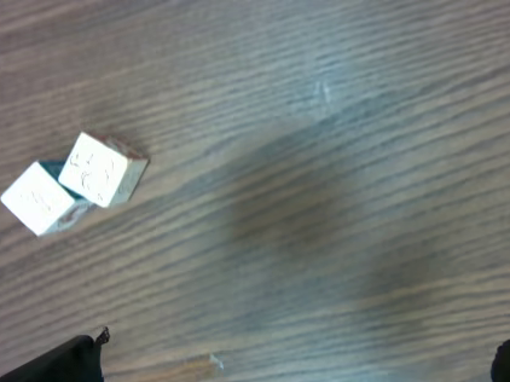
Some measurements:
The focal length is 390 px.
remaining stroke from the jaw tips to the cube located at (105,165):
13 centimetres
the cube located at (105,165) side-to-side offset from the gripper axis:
Left 11 centimetres
